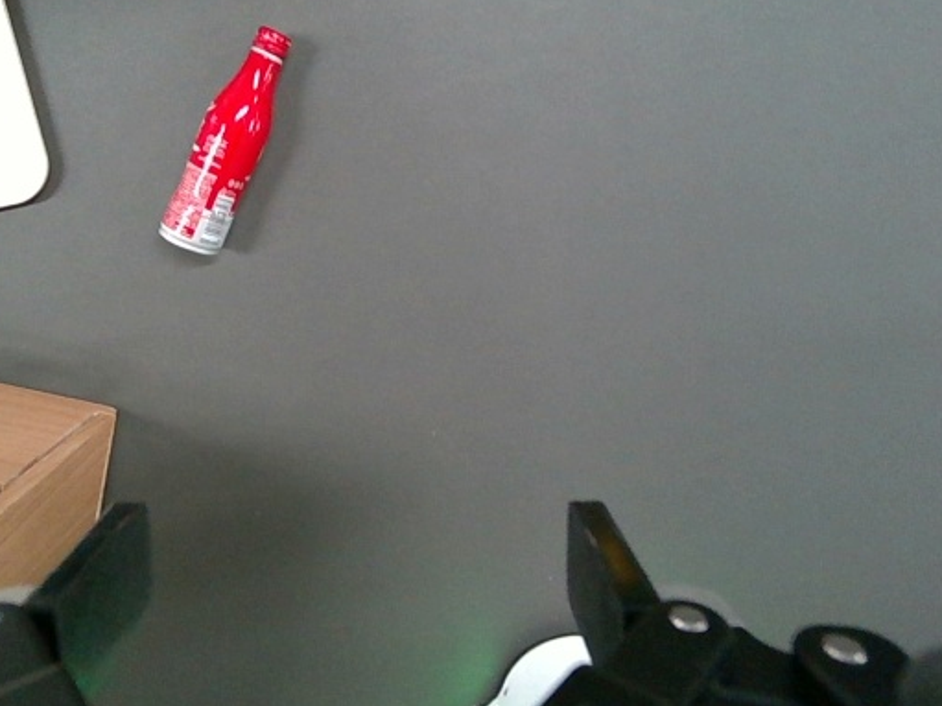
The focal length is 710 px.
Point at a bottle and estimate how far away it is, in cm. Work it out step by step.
Position in the image: (236, 122)
Opposite edges: (186, 247), (276, 31)
Apparent size = sqrt((276 - 186)**2 + (247 - 31)**2) = 234 px
True size ~ 18.4 cm
Distance = focal length * true size / apparent size = 710 * 18.4 / 234 = 55.8 cm
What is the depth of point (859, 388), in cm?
63.0
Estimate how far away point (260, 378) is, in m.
0.617
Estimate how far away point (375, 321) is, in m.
0.613
